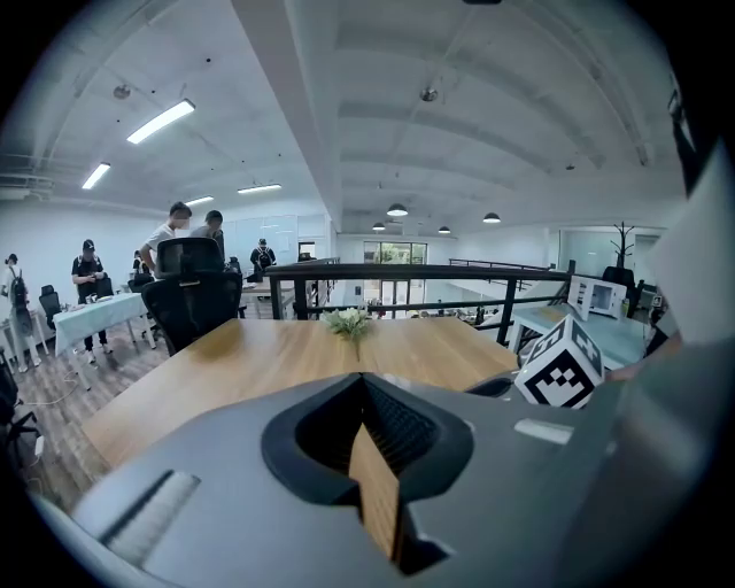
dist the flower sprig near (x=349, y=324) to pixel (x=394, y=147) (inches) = 185.2
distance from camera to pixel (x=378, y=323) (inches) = 32.2
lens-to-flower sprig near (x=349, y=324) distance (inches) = 27.5
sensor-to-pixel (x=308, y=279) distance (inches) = 35.6
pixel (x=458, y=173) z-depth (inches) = 169.3
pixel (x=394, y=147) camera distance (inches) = 138.5
